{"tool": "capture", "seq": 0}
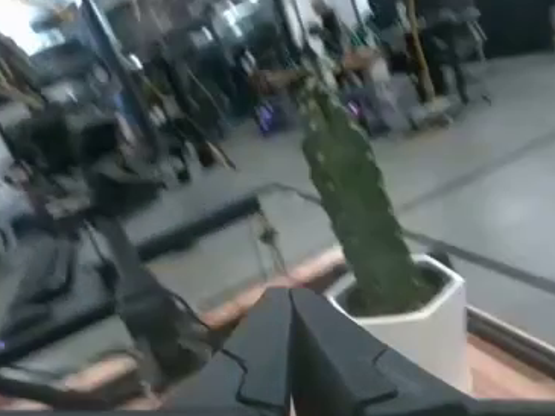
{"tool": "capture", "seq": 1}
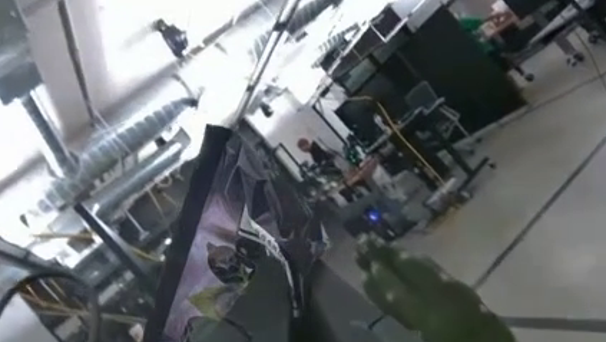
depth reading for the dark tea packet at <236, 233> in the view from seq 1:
0.10 m
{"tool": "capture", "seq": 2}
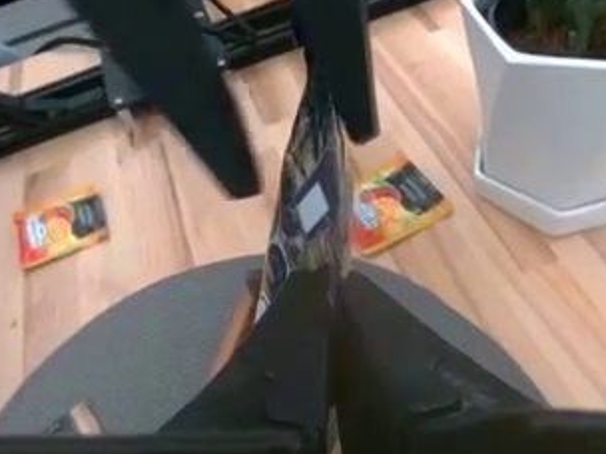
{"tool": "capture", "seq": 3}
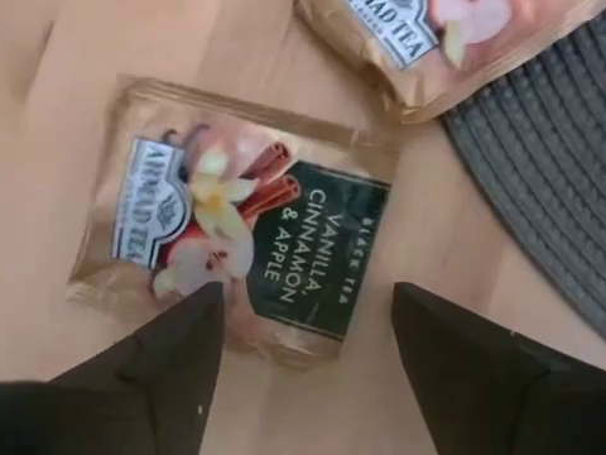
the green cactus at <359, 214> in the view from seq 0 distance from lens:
0.49 m
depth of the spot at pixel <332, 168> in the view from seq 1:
5.15 m
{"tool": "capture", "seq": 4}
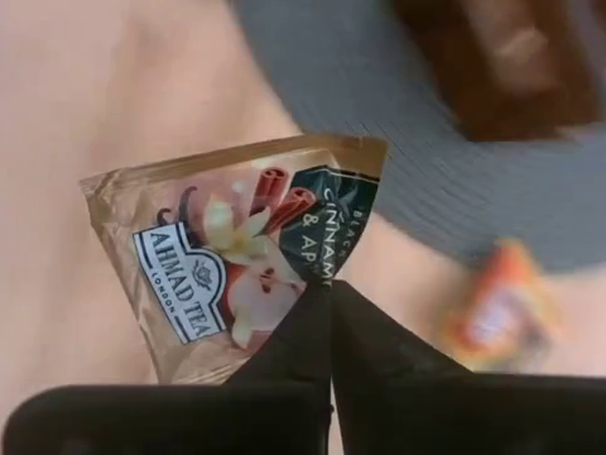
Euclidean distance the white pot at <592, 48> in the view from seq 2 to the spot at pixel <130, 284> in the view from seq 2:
0.35 m
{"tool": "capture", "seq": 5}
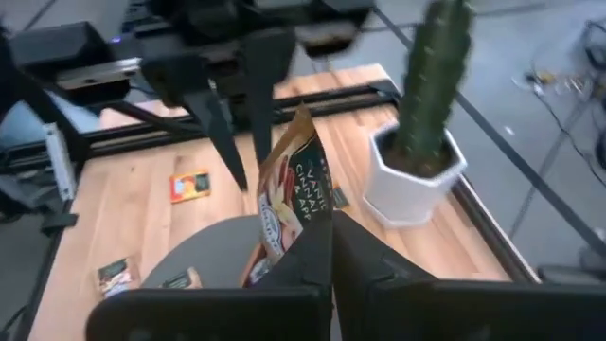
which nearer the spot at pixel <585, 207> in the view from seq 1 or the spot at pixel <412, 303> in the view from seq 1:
The spot at pixel <412, 303> in the view from seq 1
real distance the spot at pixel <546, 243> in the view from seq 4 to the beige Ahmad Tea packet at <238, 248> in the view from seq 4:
0.18 m
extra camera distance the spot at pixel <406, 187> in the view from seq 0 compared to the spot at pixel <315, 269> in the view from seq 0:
2.75 m
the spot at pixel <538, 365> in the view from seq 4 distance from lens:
0.23 m
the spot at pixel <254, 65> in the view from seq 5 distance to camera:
0.16 m
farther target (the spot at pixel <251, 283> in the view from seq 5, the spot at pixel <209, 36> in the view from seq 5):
The spot at pixel <251, 283> in the view from seq 5
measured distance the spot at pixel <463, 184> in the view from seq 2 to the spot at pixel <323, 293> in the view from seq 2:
0.41 m
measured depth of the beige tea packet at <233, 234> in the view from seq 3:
0.11 m
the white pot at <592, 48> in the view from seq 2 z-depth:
0.38 m
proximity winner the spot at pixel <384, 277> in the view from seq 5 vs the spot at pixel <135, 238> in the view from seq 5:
The spot at pixel <384, 277> in the view from seq 5
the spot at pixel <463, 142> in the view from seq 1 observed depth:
5.43 m
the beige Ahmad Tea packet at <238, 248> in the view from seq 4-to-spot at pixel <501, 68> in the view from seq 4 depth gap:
0.05 m
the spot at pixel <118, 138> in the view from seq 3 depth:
0.11 m
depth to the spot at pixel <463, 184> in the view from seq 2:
0.49 m
